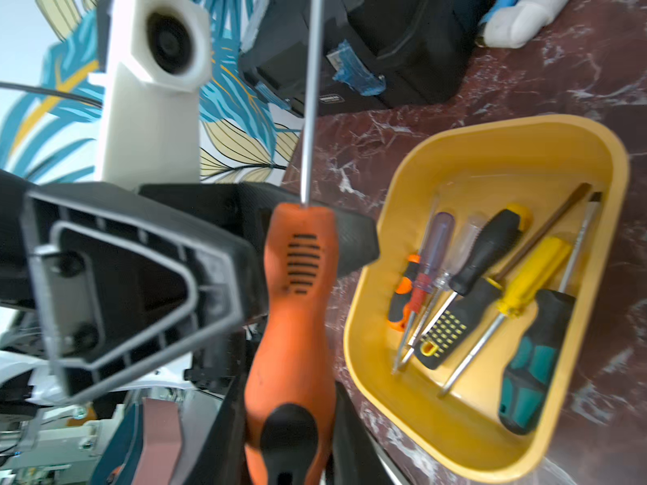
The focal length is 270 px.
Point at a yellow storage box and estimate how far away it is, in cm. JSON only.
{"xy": [524, 160], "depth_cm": 24.1}
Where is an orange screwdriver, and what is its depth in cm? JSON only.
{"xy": [290, 384], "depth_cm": 6.9}
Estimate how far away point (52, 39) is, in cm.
44.6
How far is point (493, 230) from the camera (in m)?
0.24
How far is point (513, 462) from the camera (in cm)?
16.8
